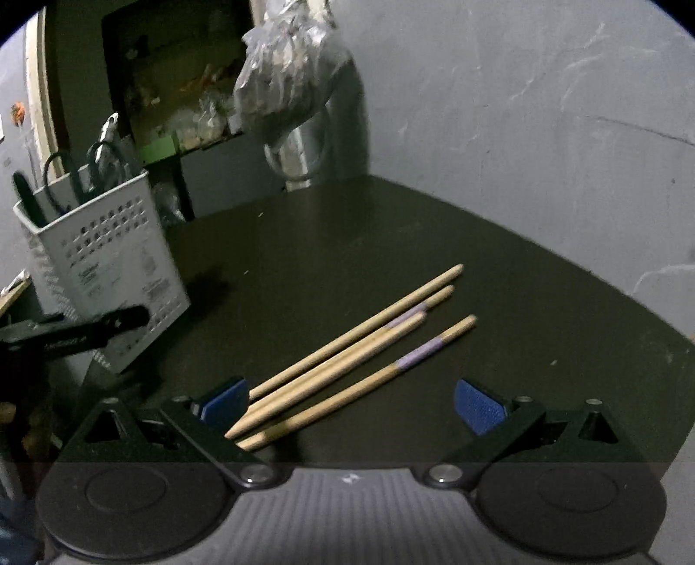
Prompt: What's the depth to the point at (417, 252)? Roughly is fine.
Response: Close to 32 cm.

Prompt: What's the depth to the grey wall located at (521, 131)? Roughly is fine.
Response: Close to 26 cm.

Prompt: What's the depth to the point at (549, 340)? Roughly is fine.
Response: Close to 19 cm.

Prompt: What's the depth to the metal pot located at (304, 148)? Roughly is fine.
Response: Close to 79 cm.

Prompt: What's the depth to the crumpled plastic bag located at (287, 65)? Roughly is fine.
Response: Close to 45 cm.

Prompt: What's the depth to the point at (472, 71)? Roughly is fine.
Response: Close to 28 cm.

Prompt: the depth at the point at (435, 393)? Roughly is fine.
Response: Around 17 cm.

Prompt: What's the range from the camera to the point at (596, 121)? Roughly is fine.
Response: Estimated at 18 cm.

